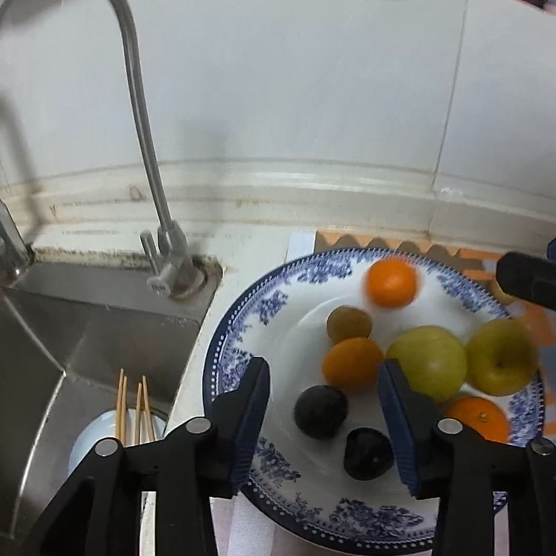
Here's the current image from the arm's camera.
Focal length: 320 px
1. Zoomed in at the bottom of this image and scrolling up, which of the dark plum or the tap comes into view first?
the dark plum
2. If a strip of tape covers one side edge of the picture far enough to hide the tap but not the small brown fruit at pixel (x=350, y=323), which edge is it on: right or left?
left
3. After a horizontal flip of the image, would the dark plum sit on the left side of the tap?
yes
